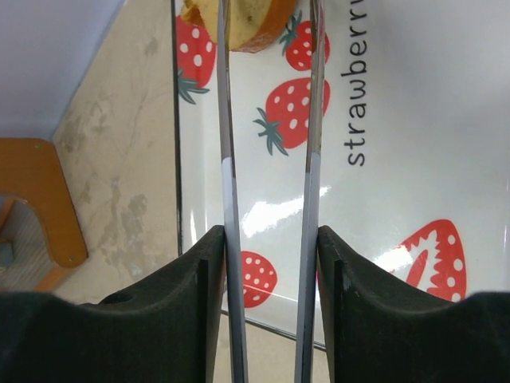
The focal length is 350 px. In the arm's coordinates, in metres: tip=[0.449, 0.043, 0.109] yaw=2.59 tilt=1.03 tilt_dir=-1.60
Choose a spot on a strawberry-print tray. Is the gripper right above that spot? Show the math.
Strawberry-print tray: pixel (444, 67)
Where the gripper would land: (361, 214)
Error right in the image ≈ 0.048 m
Error up in the image ≈ 0.081 m
Image right, in the arm's axes = (cos(yaw), sin(yaw)) = (cos(2.59), sin(2.59)) = (-0.852, 0.524)
Image up, in the arm's axes = (-sin(yaw), cos(yaw)) = (-0.524, -0.852)
Move = error right × image right + error up × image up = 0.048 × (-0.852, 0.524) + 0.081 × (-0.524, -0.852) = (-0.083, -0.044) m
New position = tip + move = (0.449, 0.043) + (-0.083, -0.044) = (0.366, -0.001) m
Length of the move = √((-0.083)² + (-0.044)²) = 0.094 m
Lined up (within 0.02 m)? 0.094 ≥ 0.02, so no
